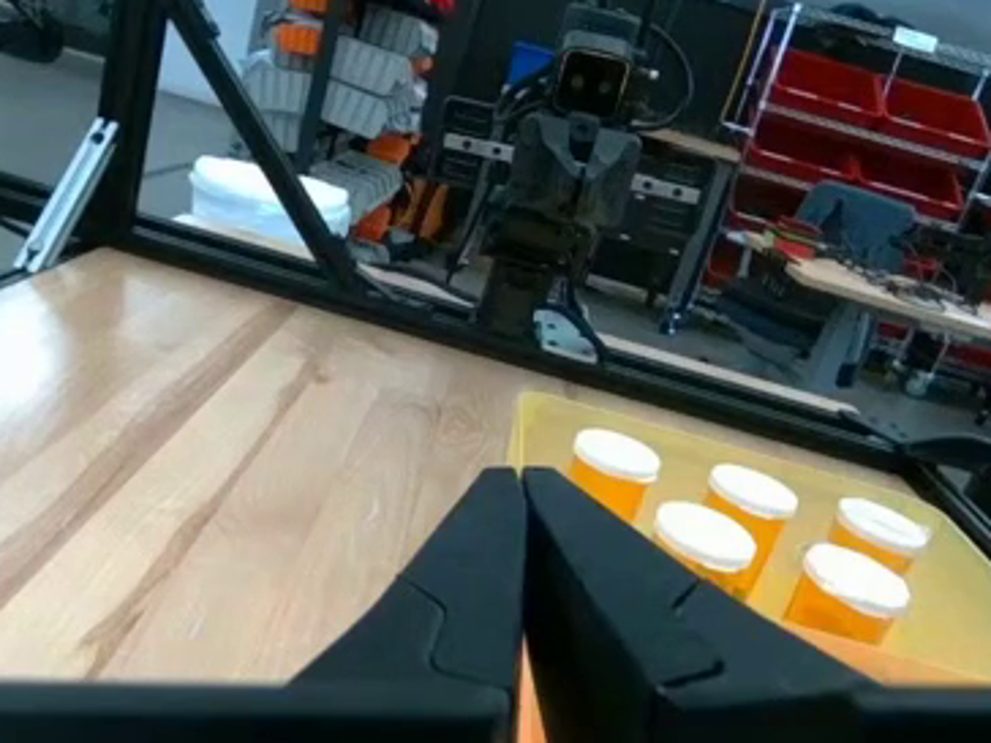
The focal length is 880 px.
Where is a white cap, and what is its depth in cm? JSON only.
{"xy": [706, 537], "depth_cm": 39.3}
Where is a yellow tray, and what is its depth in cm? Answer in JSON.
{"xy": [973, 630], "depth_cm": 44.1}
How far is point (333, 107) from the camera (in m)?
2.73
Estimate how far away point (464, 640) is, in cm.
6.4
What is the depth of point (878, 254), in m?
3.16
